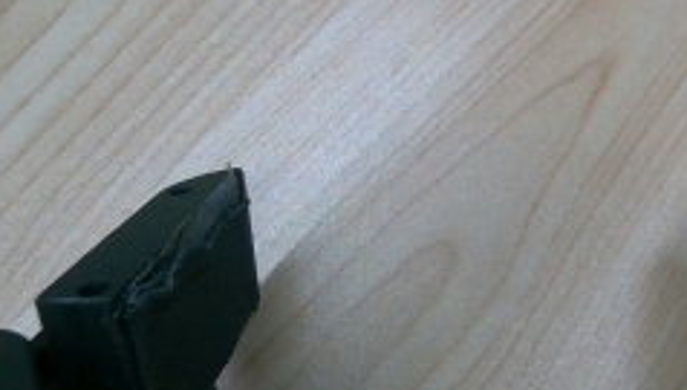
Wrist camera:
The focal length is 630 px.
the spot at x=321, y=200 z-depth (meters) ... 0.111
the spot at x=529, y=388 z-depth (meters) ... 0.091
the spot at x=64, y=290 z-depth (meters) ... 0.062
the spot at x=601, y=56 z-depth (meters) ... 0.117
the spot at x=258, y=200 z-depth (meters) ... 0.113
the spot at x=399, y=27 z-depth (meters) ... 0.127
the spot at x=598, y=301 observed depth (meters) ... 0.095
